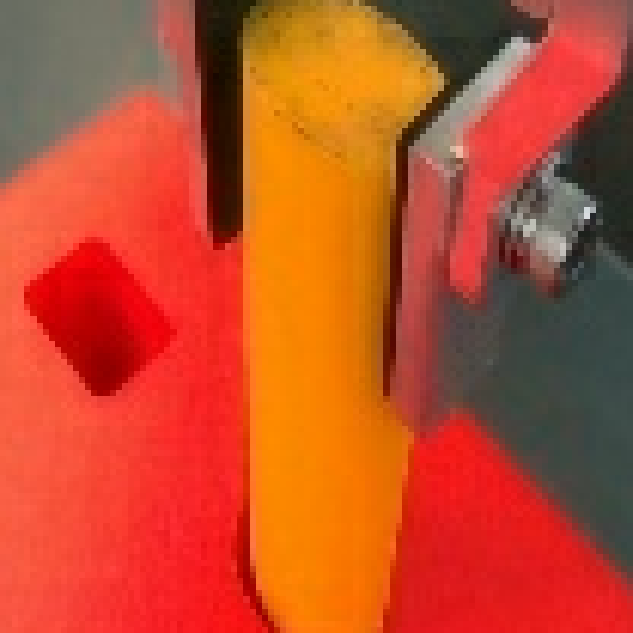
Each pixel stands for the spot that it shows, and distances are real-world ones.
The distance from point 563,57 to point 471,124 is 0.011 metres.
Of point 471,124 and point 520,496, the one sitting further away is point 520,496.
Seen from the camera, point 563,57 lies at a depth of 0.111 metres.
